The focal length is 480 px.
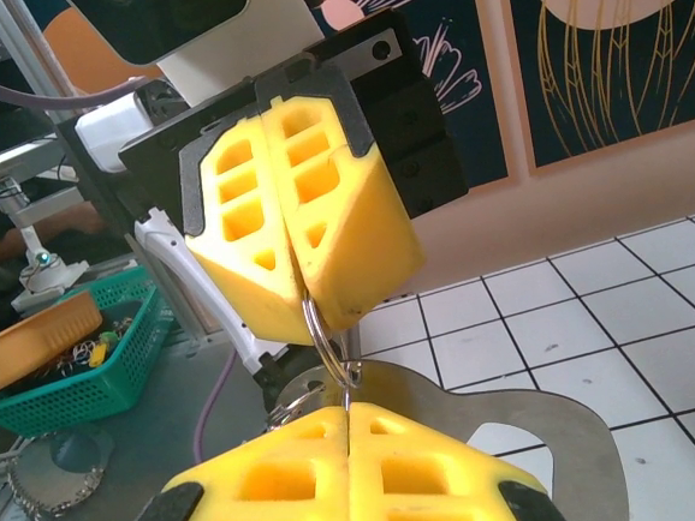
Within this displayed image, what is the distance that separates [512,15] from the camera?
629 millimetres

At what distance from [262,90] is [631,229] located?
2.376 ft

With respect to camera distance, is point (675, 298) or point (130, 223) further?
point (675, 298)

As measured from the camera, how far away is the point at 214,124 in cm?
14.5

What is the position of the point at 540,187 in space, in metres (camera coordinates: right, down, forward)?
(0.300, -0.113, 0.741)

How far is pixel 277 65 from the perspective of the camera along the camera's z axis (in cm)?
14.6

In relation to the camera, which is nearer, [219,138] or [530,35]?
[219,138]

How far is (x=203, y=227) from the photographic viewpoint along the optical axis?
4.47 inches

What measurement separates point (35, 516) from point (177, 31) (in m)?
0.704

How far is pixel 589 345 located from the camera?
1.811 ft

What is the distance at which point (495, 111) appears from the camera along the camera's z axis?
0.690 meters

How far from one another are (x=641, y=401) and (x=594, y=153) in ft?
1.311

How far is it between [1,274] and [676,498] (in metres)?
1.818

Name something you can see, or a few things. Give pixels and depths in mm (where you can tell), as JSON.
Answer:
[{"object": "thin silvery key", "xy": [346, 403]}, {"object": "orange bowl", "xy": [15, 354], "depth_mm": 640}]

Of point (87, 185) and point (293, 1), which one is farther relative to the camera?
point (87, 185)

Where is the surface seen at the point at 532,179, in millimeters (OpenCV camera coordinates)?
(284, -125, 736)

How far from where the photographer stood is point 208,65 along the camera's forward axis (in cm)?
15.1

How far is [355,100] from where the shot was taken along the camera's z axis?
0.118 meters
